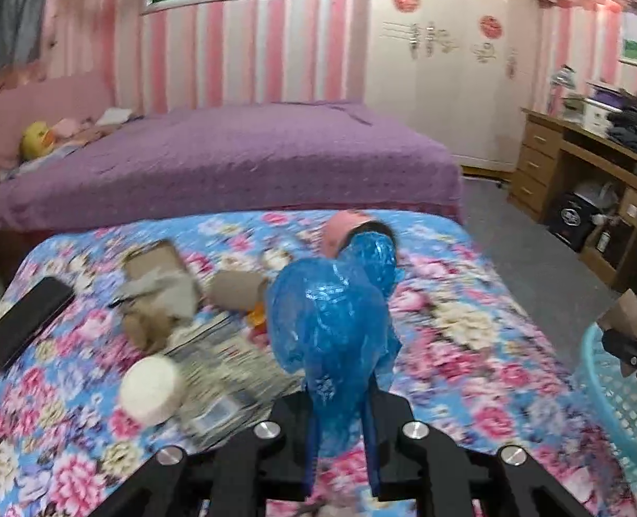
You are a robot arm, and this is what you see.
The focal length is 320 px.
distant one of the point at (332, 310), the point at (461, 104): the point at (461, 104)
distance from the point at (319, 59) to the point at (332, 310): 2.97 m
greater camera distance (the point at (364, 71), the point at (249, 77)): the point at (249, 77)
